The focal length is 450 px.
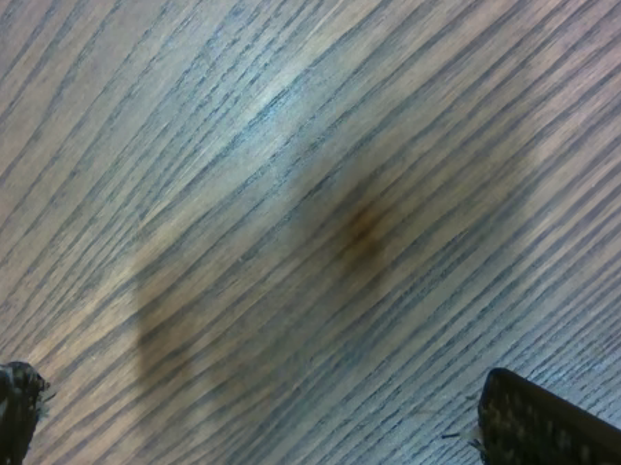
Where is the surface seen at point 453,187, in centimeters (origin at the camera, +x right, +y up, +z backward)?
(4.1, 1.3, -13.5)

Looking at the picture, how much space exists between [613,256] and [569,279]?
1.3cm

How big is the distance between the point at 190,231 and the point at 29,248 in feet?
0.190

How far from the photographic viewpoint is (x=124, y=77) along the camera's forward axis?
0.135 metres

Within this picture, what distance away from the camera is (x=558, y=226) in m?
0.135

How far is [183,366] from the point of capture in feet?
0.479

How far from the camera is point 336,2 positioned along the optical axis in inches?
5.13

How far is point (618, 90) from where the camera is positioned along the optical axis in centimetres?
13.0

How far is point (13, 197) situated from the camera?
0.142 meters

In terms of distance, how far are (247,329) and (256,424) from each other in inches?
1.28

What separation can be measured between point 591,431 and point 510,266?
2.80 inches

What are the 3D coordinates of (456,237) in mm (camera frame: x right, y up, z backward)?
(43, -1, -137)

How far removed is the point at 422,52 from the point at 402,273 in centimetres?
6.5

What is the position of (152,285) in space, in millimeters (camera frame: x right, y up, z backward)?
(-52, -17, -143)

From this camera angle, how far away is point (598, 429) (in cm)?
7.1

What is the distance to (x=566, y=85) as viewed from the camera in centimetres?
13.0

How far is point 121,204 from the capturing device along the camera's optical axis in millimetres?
140

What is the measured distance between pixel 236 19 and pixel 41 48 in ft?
0.213
